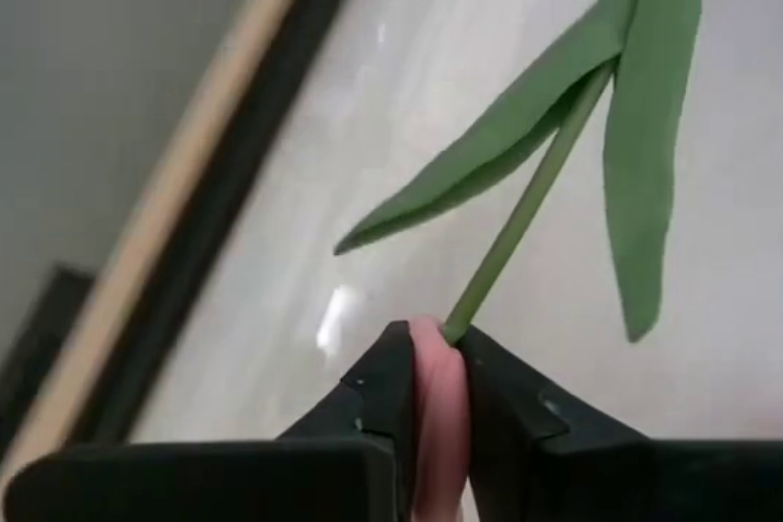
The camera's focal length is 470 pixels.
what move, relative to the hand itself, reaches the pink tulip
2 mm to the left, then 0 mm down, then 27 mm back
